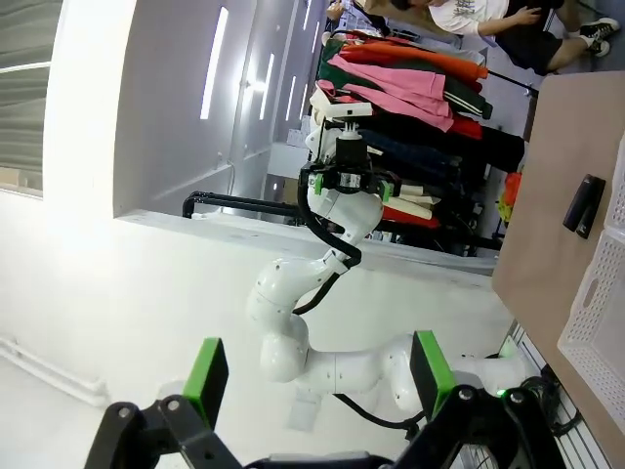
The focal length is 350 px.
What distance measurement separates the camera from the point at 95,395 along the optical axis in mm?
2503

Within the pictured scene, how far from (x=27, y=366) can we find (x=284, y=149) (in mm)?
5041

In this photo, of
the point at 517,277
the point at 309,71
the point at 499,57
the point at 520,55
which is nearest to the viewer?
the point at 517,277

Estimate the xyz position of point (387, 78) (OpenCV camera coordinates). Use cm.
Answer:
(36.0, -79.6, 158.6)

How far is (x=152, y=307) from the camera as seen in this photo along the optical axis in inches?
80.62

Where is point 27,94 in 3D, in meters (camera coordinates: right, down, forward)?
(-2.406, -1.234, 2.072)

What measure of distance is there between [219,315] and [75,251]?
44.09 inches

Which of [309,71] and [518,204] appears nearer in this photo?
[518,204]

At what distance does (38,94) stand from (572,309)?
11.091 feet

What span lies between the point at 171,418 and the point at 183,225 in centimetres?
207.0

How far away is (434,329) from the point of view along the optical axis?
1985mm

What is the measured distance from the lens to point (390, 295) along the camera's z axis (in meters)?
1.938

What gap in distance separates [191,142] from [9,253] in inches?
75.29

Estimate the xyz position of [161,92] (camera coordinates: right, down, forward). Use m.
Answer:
(-1.113, -1.088, 2.268)

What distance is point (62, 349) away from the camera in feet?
7.556

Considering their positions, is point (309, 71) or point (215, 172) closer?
point (215, 172)

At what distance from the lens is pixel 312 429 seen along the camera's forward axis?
2269 mm

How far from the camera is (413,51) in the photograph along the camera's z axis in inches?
62.79

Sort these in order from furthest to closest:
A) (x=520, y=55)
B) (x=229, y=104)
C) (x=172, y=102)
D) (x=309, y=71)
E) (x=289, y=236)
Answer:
(x=309, y=71) → (x=229, y=104) → (x=172, y=102) → (x=289, y=236) → (x=520, y=55)

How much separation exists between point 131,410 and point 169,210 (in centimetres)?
295.1

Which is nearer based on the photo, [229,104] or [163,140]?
[163,140]

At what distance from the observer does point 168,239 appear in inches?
75.29

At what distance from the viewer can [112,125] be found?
5.918 ft
